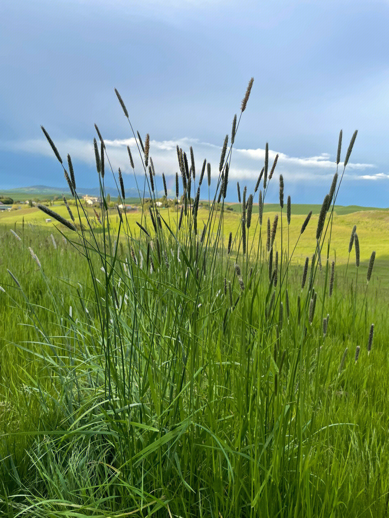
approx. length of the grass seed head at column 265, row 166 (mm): 80
